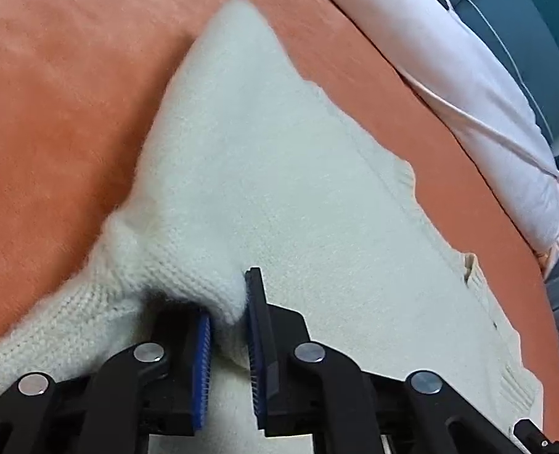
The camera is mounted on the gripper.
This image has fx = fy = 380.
In this image, the depth of pixel [50, 227] is roughly 10 cm.
From where the picture was taken, pixel [368, 350] is about 18 cm away.
In camera coordinates, pixel [543, 83] has a depth of 141 cm.
Looking through the camera, pixel [387, 13] is about 59 cm away.
The actual distance between pixel [93, 58] and pixel [388, 267] is close to 20 cm.
Pixel [387, 13] lies at a distance from pixel [50, 227] of about 68 cm.
The depth of pixel [93, 58] is 13 cm.
